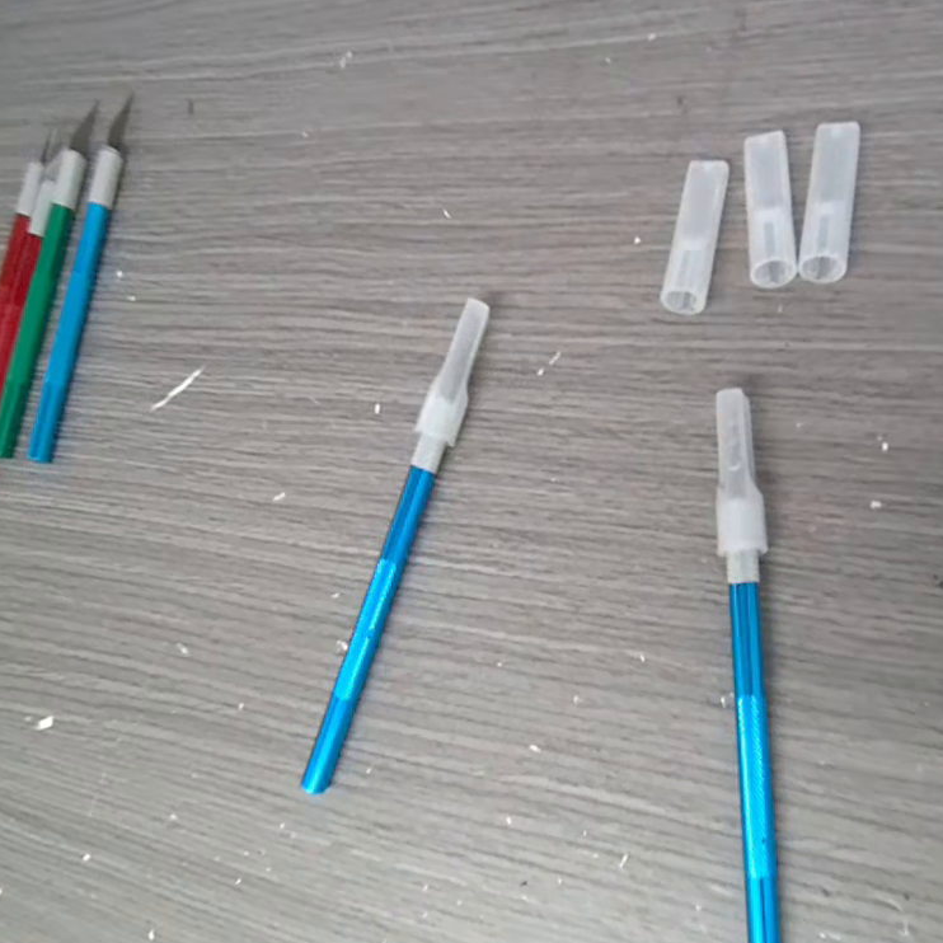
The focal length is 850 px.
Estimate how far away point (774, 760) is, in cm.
21.6
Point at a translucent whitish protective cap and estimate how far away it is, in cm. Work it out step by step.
Position in the image: (702, 187)
Opposite edges: (681, 313), (708, 160)
Size in pixels = sqrt((708 - 681)^2 + (313 - 160)^2) = 155 px
Actual size ≈ 4.4 cm
Depth = focal length * actual size / size in pixels = 850 * 4.4 / 155 = 24.1 cm
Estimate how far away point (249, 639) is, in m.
0.278
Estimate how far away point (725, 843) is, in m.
0.217
